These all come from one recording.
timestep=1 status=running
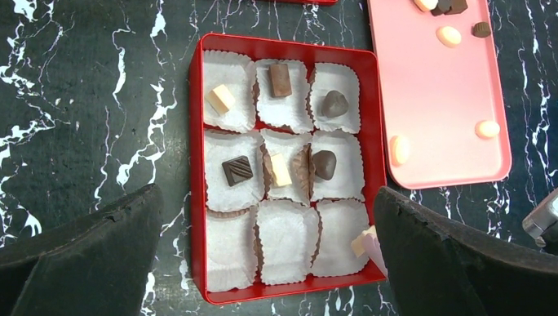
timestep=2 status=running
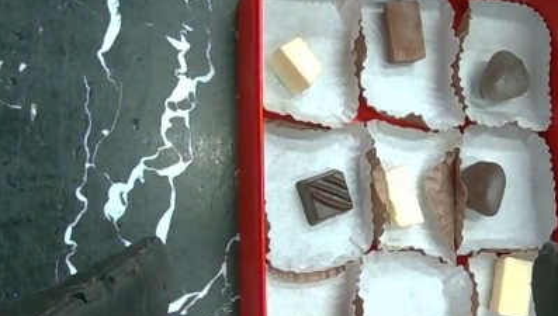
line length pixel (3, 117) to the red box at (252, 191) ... 135 mm
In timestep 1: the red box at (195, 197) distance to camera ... 343 mm
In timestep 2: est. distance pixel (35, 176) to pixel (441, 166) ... 227 mm
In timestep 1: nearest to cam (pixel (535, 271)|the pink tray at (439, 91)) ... pixel (535, 271)
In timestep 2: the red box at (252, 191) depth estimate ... 318 mm
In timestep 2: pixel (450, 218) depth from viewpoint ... 360 mm
